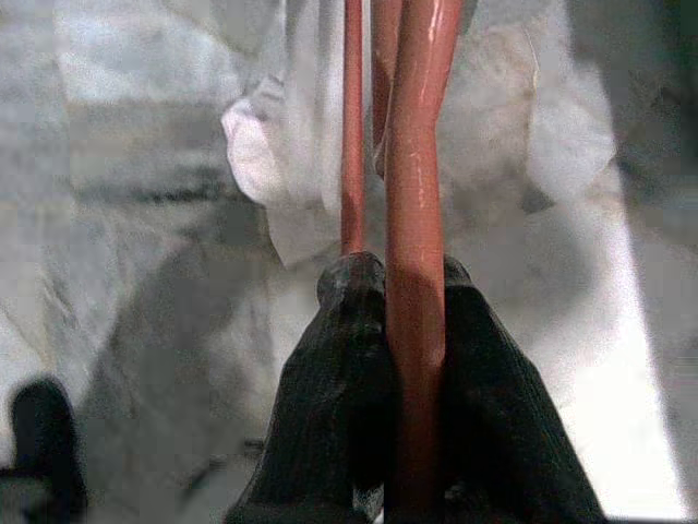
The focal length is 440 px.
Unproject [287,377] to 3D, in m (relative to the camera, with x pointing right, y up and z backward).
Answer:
(-0.009, -0.016, -0.060)

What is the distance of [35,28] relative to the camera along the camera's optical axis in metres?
0.691

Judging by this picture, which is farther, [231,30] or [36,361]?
[231,30]

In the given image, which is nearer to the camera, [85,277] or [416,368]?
[416,368]

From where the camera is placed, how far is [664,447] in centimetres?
65.2

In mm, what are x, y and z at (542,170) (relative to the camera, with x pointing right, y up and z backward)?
(310, 139, -707)

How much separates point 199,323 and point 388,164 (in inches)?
24.46

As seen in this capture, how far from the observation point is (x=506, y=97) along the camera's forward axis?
719mm

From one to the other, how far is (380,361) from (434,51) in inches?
1.72

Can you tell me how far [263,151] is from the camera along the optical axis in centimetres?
66.2

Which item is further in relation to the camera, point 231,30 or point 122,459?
point 231,30

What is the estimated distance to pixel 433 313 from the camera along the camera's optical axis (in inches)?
2.47

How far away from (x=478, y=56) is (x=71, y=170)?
0.667 meters

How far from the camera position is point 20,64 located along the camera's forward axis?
2.232 ft

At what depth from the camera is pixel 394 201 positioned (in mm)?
63

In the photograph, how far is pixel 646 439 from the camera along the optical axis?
25.70 inches

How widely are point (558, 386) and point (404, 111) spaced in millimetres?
704
